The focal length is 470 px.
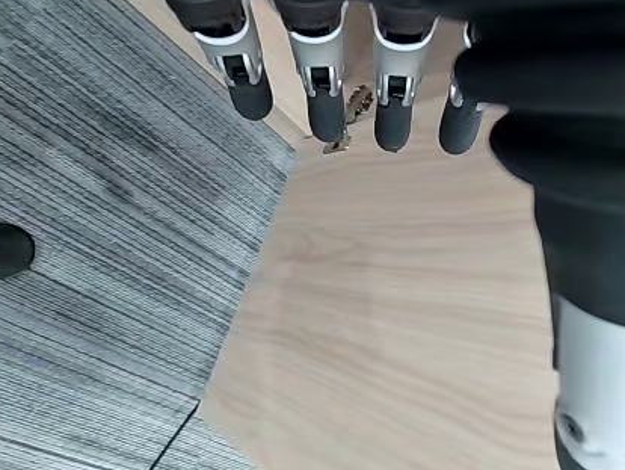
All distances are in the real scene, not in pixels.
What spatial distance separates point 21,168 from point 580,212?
0.640 m

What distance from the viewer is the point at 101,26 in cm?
62.7

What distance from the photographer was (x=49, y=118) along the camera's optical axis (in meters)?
0.596

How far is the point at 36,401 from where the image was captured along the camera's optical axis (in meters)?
0.586

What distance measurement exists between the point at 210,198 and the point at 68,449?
0.362 metres

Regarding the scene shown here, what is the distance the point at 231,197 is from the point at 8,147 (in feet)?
0.868

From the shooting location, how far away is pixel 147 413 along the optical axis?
25.62 inches

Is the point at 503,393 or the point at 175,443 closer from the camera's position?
the point at 503,393

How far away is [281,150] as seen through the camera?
75.5 centimetres

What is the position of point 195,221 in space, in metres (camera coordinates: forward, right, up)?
(0.685, -0.162, 0.018)

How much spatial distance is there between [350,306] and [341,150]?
22.4 centimetres

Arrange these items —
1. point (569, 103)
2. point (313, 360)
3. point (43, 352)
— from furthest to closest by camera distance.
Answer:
point (43, 352), point (313, 360), point (569, 103)

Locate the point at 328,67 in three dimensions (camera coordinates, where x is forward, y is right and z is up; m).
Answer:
(0.161, 0.006, 0.056)

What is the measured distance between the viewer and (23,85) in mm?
583

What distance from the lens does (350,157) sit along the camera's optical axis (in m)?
0.580

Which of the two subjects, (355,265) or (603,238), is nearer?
(603,238)

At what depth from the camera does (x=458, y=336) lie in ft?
1.160

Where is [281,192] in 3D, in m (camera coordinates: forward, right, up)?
(0.690, -0.042, 0.061)

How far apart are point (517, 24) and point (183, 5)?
8.0 cm

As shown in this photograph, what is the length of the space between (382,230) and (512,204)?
0.144 meters

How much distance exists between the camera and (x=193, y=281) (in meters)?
0.683

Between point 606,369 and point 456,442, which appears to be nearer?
point 606,369

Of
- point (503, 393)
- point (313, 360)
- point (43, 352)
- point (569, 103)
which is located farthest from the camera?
point (43, 352)
